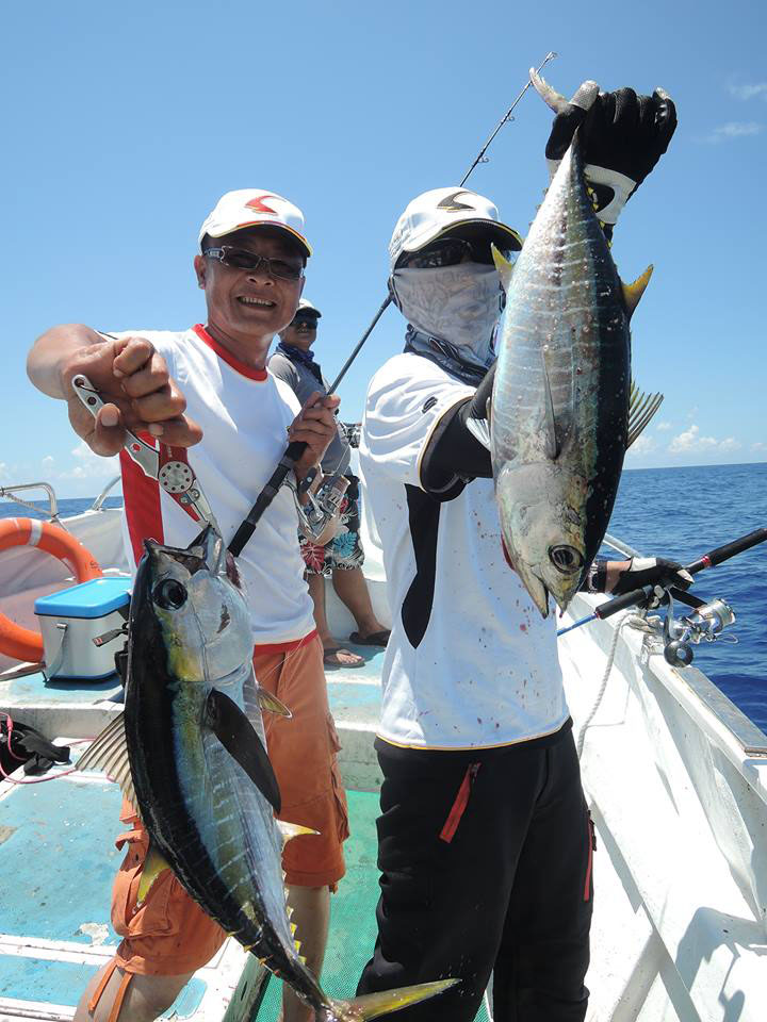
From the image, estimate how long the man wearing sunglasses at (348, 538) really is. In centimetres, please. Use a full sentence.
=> The actual length of the man wearing sunglasses at (348, 538) is close to 149 cm.
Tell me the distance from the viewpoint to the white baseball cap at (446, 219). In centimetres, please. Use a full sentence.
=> The range from the camera to the white baseball cap at (446, 219) is 121 cm.
